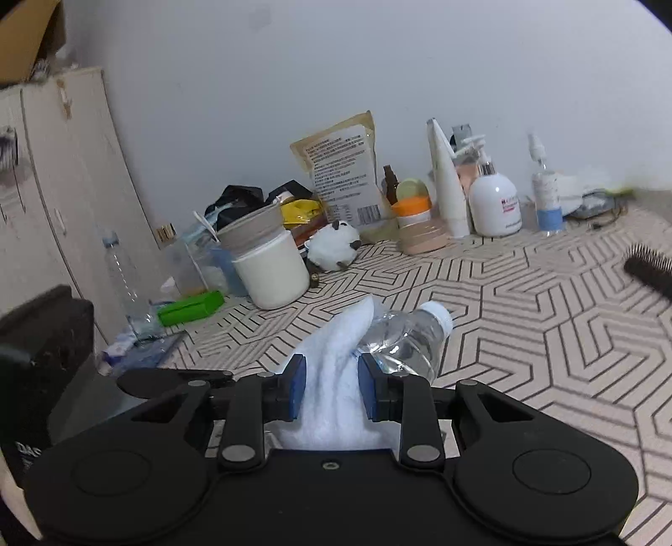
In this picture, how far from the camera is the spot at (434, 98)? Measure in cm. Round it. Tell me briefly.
The camera sees the spot at (434, 98) at a depth of 50 centimeters.
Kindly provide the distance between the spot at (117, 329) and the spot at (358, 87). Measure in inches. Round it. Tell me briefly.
The spot at (358, 87) lies at a distance from the spot at (117, 329) of about 41 inches.
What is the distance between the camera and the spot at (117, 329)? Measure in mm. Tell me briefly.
In this image, the depth of the spot at (117, 329) is roughly 901 millimeters.
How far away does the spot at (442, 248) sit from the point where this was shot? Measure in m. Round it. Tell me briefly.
In this image, the depth of the spot at (442, 248) is roughly 0.42 meters.
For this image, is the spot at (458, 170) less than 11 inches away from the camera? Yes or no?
No
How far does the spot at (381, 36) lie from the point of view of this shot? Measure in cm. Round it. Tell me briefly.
The z-distance from the camera to the spot at (381, 36) is 46 centimeters.
